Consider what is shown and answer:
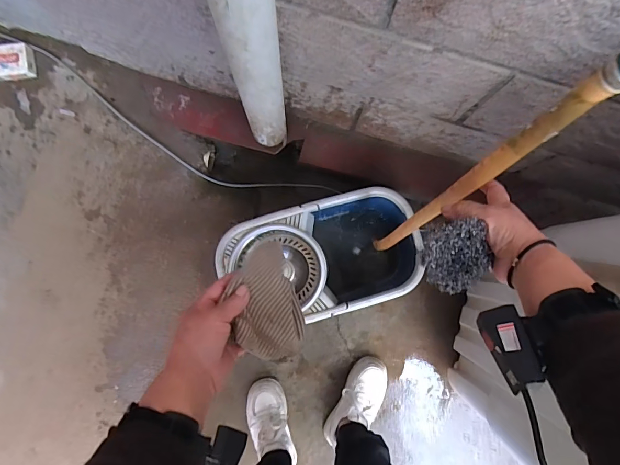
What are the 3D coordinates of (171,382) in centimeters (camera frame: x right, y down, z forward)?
(-12.0, 13.1, 33.8)

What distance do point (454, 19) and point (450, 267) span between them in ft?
1.003

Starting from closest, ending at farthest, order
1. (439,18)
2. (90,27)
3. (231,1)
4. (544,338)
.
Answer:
1. (544,338)
2. (231,1)
3. (439,18)
4. (90,27)

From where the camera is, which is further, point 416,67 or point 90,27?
point 90,27

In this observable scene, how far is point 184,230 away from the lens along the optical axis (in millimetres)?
1017

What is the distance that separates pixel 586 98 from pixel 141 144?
0.926 metres

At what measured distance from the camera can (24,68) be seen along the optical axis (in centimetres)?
92.3

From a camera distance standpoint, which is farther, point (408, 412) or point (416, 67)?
point (408, 412)

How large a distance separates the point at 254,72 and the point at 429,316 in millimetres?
805

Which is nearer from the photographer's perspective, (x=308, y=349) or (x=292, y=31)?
(x=292, y=31)

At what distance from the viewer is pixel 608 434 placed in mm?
227

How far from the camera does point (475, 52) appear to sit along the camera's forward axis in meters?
0.528

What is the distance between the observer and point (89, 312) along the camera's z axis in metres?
0.951

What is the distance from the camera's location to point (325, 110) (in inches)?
34.43

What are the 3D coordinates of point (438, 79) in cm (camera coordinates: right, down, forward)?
(20.1, -23.8, 60.5)

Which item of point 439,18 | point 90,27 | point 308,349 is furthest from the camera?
point 308,349

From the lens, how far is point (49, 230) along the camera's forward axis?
932mm

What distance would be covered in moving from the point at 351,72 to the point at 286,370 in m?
0.776

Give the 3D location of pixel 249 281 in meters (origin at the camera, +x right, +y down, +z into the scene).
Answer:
(-0.066, 0.055, 0.429)

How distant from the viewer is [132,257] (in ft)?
3.200

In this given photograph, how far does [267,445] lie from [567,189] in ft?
3.181

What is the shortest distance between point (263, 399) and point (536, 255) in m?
0.847

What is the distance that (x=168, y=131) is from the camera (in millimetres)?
985
